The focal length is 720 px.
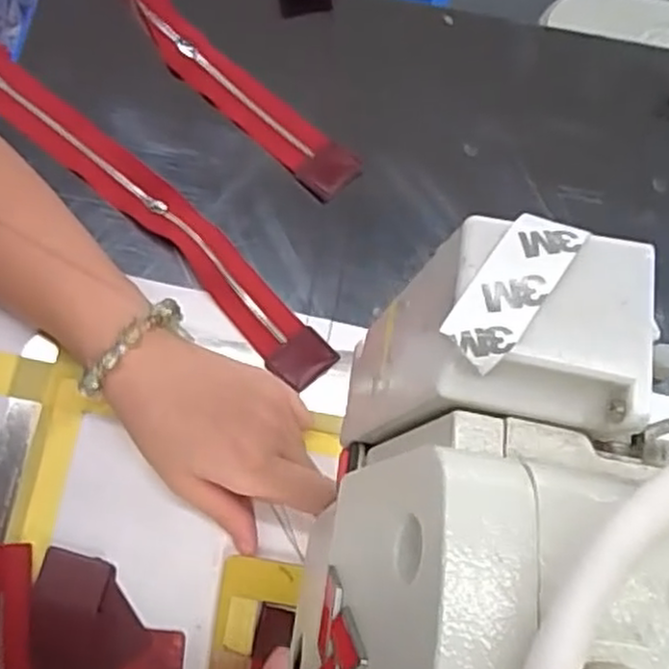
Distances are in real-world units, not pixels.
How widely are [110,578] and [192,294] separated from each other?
0.525ft

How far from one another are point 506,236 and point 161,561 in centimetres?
27.5

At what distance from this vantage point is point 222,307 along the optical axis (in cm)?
41.1

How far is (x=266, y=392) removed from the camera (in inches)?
14.09

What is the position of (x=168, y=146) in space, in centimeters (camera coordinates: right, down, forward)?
(-10.3, -11.6, 43.4)

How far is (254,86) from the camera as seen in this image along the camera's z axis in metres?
0.457

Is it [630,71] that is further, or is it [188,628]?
[630,71]

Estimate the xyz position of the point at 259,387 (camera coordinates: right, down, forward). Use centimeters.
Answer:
(-3.9, 2.6, 35.8)

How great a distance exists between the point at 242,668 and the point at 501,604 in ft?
0.854

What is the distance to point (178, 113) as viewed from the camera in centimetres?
44.2

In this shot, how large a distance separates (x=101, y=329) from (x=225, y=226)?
11.6cm

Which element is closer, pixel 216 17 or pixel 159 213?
pixel 159 213

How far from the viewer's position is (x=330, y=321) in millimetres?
427

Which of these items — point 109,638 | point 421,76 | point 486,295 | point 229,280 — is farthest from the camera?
point 421,76

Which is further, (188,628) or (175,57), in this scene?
(175,57)

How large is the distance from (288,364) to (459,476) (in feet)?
0.842

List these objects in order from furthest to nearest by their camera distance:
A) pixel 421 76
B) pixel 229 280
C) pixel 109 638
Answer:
pixel 421 76
pixel 229 280
pixel 109 638

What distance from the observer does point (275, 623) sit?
0.367 m

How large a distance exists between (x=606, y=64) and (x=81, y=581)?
0.450 m

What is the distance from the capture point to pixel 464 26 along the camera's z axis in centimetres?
49.5

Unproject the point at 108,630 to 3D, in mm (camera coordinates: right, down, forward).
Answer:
(-114, 148, 354)

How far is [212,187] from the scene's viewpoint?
0.430 metres

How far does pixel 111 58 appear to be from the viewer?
17.67 inches
